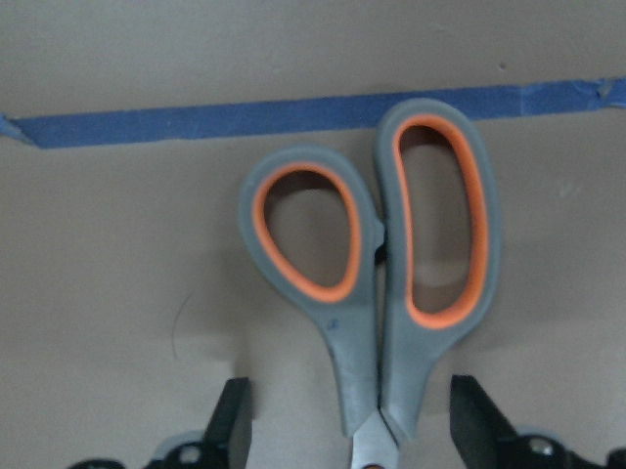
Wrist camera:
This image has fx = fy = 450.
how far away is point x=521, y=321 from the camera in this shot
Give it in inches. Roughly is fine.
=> The depth is 6 inches.
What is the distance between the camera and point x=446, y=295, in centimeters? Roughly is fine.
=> 15 centimeters, roughly.
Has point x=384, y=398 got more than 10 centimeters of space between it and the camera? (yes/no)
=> yes
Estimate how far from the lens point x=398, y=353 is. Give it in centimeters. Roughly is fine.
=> That's 14 centimeters.
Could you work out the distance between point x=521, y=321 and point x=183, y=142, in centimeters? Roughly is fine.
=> ~12 centimeters
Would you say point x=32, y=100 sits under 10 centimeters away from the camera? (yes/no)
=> no
